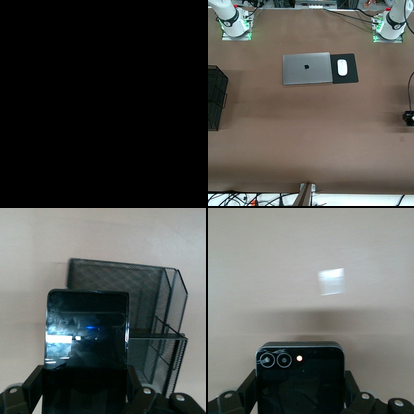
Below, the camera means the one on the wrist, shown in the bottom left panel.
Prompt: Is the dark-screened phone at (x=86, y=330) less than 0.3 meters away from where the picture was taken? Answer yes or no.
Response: Yes.

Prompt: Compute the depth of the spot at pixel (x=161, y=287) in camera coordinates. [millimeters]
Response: 444 millimeters.

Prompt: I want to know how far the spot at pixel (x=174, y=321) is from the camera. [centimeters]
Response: 38.1 centimeters.

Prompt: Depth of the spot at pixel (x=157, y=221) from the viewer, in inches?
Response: 16.0 inches.

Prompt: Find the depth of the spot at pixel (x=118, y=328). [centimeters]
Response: 14.6 centimeters.

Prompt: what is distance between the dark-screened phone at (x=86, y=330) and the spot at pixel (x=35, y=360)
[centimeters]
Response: 38.1 centimeters.

